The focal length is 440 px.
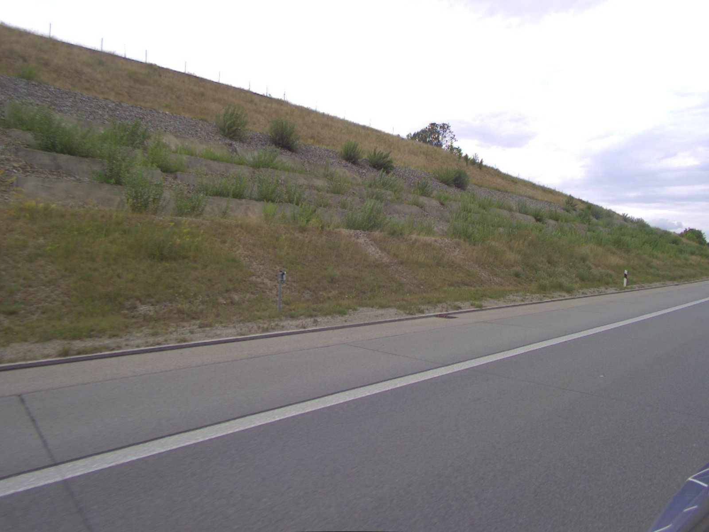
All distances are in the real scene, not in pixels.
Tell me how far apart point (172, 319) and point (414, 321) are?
229 inches

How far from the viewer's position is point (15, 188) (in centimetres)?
1328

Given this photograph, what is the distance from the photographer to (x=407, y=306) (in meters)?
13.0

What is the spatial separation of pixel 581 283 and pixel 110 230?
895 inches

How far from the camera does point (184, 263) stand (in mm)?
11483

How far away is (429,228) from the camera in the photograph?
81.4 feet

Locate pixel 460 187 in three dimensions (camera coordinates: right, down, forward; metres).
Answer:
(11.51, -8.18, 47.86)

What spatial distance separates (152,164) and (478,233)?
1687 centimetres

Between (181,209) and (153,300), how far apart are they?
665cm

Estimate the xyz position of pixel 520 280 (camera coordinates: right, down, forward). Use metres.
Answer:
(8.02, 0.67, 21.46)

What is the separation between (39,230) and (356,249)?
33.2 feet

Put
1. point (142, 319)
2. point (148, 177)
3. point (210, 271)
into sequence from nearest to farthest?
point (142, 319) < point (210, 271) < point (148, 177)

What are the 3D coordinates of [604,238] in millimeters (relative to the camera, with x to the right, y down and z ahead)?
(24019, -2559, 42622)

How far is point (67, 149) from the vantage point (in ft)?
55.2

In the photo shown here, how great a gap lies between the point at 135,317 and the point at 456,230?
1978 cm

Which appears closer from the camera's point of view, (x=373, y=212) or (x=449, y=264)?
(x=449, y=264)

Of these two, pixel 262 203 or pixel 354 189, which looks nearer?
pixel 262 203

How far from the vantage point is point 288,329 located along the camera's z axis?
9414mm

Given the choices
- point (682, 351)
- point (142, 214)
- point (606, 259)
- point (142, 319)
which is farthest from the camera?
point (606, 259)

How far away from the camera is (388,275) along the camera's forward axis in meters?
16.0

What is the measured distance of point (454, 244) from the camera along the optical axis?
22764 millimetres

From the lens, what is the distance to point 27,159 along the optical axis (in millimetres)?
15411

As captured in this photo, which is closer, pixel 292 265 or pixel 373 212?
pixel 292 265
